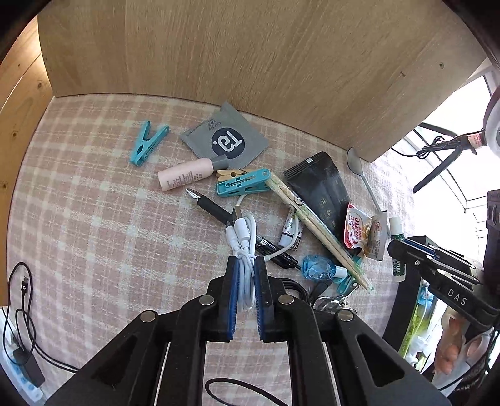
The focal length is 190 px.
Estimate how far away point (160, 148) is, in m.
0.201
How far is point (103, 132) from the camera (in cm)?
18.2
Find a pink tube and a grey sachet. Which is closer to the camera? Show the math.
Pink tube: pixel (187, 176), depth ≈ 19.4 cm
Grey sachet: pixel (226, 140), depth ≈ 21.9 cm
Compare the depths: 19.4 < 21.9
Closer to the camera: pink tube
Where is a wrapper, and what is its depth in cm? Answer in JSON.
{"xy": [318, 228], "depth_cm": 19.9}
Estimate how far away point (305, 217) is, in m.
0.198
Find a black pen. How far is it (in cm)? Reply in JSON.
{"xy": [215, 209], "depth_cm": 19.1}
